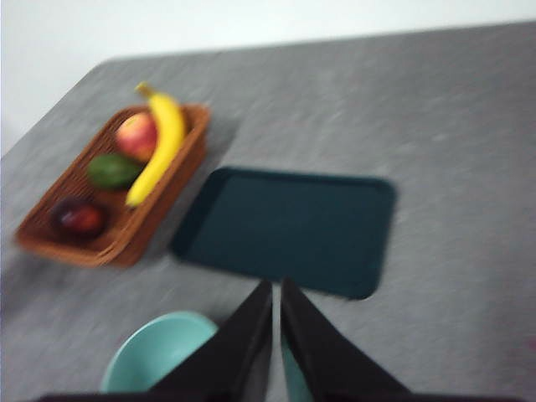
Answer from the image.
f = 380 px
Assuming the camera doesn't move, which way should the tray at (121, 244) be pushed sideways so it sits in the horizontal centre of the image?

Right.

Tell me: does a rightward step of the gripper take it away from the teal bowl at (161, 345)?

Yes.

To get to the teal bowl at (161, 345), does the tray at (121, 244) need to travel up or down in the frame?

Down.

